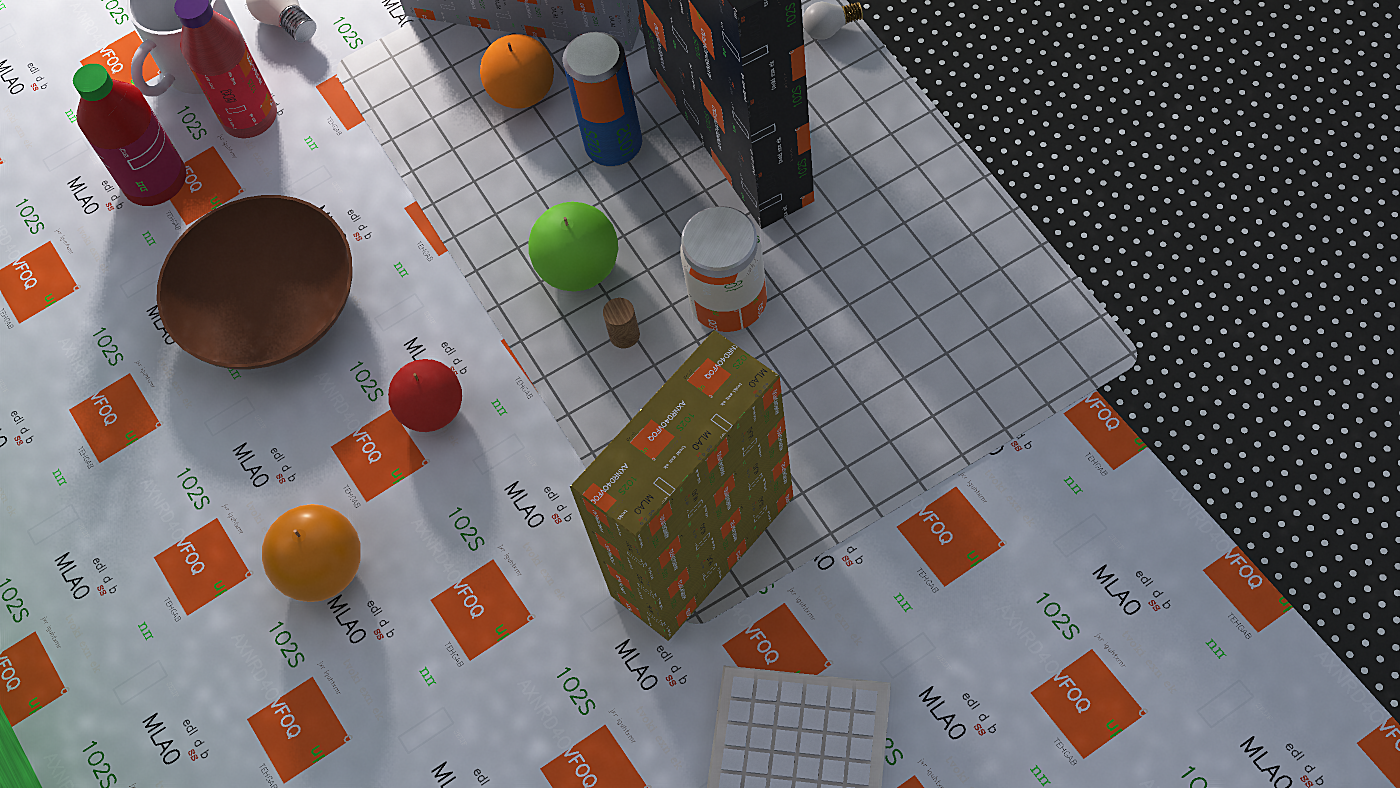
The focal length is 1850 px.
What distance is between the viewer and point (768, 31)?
54.95 inches

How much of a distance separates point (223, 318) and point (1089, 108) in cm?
155.7

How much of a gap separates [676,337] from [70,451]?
1.738 ft

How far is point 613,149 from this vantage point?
5.381 feet

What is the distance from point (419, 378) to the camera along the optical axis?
5.000ft

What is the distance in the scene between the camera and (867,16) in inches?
113.35

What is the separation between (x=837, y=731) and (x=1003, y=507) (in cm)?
23.3

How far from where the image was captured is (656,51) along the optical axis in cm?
165.5

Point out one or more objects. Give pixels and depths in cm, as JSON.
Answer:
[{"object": "box", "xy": [688, 484], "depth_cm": 129.2}]

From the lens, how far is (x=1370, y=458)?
2471mm

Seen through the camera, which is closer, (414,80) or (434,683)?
(434,683)

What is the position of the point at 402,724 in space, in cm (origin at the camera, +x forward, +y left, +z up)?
(145.0, 23.3, -25.9)

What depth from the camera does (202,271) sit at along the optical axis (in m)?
1.640

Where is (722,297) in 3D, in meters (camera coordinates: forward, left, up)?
(1.522, -0.019, 0.079)

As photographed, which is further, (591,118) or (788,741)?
(591,118)

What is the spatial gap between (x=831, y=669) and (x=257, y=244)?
0.645m

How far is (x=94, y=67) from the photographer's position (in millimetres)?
1579

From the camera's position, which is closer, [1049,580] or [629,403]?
[1049,580]
